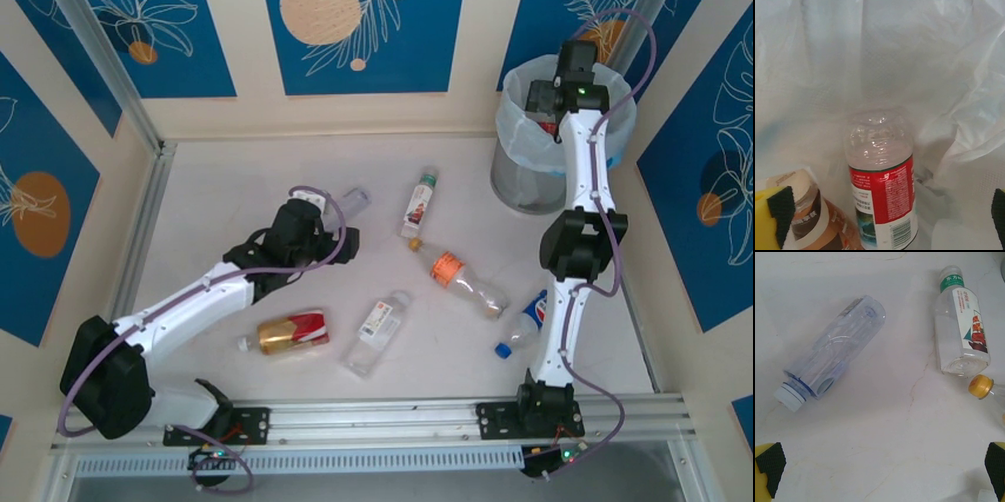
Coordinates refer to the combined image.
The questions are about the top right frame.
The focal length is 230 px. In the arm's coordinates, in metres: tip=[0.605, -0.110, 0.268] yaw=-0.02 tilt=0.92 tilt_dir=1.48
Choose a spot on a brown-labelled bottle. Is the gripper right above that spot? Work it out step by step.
Brown-labelled bottle: at (813, 224)
Spot straight below the gripper: (879, 212)
Offset right in the picture: about -0.057 m
Offset up in the picture: about -0.009 m
Picture right, in the arm's axes = (cos(yaw), sin(yaw)) = (cos(-0.02), sin(-0.02)) = (1.000, -0.020)
Picture up, in the arm's axes = (-sin(yaw), cos(yaw)) = (0.020, 1.000)
Move = offset right * picture right + offset up * picture up = -0.057 * (1.000, -0.020) + (-0.009) * (0.020, 1.000) = (-0.057, -0.008) m
Target = tip + move = (0.605, -0.110) + (-0.057, -0.008) = (0.548, -0.118) m
Length of the move = sqrt((-0.057)^2 + (-0.008)^2) = 0.058 m
Lined up (within 0.02 m)? 0.058 >= 0.02, so no
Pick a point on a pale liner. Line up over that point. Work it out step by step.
Pale liner: at (966, 65)
Spot straight below the gripper: (879, 212)
Offset right in the picture: about 0.046 m
Offset up in the picture: about 0.080 m
Picture right, in the arm's axes = (cos(yaw), sin(yaw)) = (cos(-0.02), sin(-0.02)) = (1.000, -0.020)
Picture up, in the arm's axes = (-sin(yaw), cos(yaw)) = (0.020, 1.000)
Move = offset right * picture right + offset up * picture up = 0.046 * (1.000, -0.020) + 0.080 * (0.020, 1.000) = (0.048, 0.079) m
Target = tip + move = (0.605, -0.110) + (0.048, 0.079) = (0.653, -0.031) m
Length of the move = sqrt(0.048^2 + 0.079^2) = 0.092 m
Lined up already (within 0.02 m)? 0.092 >= 0.02, so no
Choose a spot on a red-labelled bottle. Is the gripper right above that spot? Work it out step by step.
Red-labelled bottle: at (882, 192)
Spot straight below the gripper: (879, 212)
Offset right in the picture: about 0.002 m
Offset up in the picture: about 0.016 m
Picture right, in the arm's axes = (cos(yaw), sin(yaw)) = (cos(-0.02), sin(-0.02)) = (1.000, -0.020)
Picture up, in the arm's axes = (-sin(yaw), cos(yaw)) = (0.020, 1.000)
Move = offset right * picture right + offset up * picture up = 0.002 * (1.000, -0.020) + 0.016 * (0.020, 1.000) = (0.002, 0.016) m
Target = tip + move = (0.605, -0.110) + (0.002, 0.016) = (0.607, -0.094) m
Length of the move = sqrt(0.002^2 + 0.016^2) = 0.016 m
Lined up (within 0.02 m)? 0.016 < 0.02, so yes
